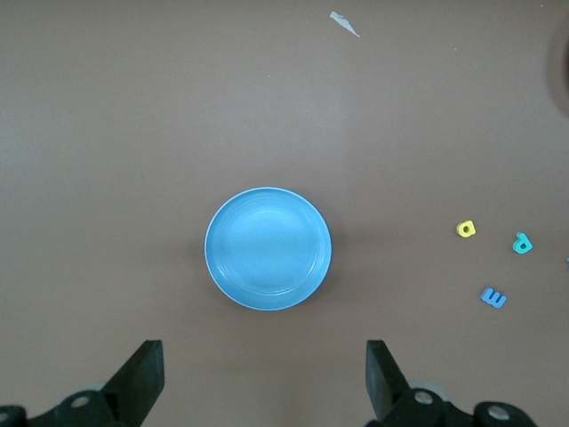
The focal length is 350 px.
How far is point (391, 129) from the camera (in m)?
0.533
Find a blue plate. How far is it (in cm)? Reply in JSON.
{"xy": [268, 237], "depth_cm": 55.1}
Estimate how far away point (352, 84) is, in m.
0.524
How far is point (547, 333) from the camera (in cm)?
58.1
